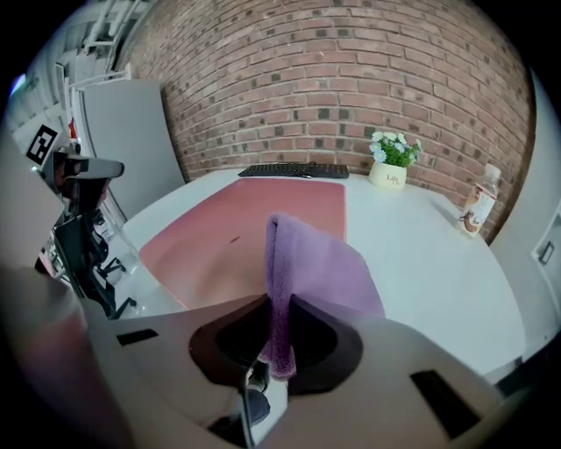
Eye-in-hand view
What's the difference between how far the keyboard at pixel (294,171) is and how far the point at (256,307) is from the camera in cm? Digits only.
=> 37.7
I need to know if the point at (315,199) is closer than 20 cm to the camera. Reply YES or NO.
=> NO
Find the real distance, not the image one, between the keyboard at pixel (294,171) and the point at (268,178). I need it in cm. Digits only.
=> 9.7
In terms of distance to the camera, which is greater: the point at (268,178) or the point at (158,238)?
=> point at (268,178)
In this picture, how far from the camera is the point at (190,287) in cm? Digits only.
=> 15.3
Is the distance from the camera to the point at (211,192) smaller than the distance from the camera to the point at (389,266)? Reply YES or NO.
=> NO
